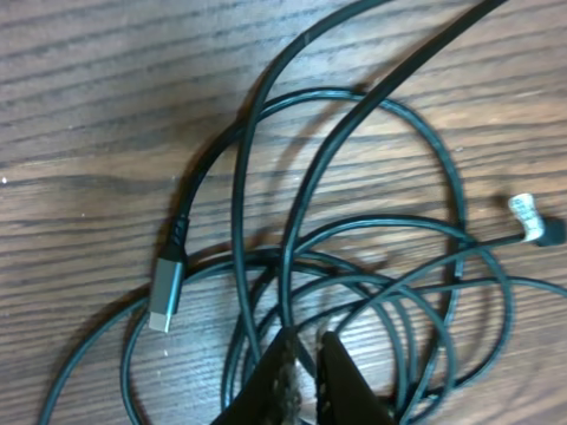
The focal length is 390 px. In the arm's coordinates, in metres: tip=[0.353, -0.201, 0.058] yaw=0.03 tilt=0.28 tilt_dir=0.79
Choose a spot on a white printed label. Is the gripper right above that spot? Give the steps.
White printed label: at (522, 201)
Going straight down, the gripper lands at: (283, 271)
Gap right in the picture ≈ 0.101 m
Gap up in the picture ≈ 0.022 m
Picture right, in the arm's axes = (cos(yaw), sin(yaw)) = (cos(0.03), sin(0.03)) = (1.000, 0.030)
Picture up, in the arm's axes = (-sin(yaw), cos(yaw)) = (-0.030, 1.000)
Move = gap right * picture right + gap up * picture up = 0.101 * (1.000, 0.030) + 0.022 * (-0.030, 1.000) = (0.100, 0.025) m
Target = tip + move = (0.353, -0.201) + (0.100, 0.025) = (0.453, -0.176) m
Length of the move = sqrt(0.100^2 + 0.025^2) = 0.103 m
Lined up (within 0.02 m)? 0.103 >= 0.02, so no
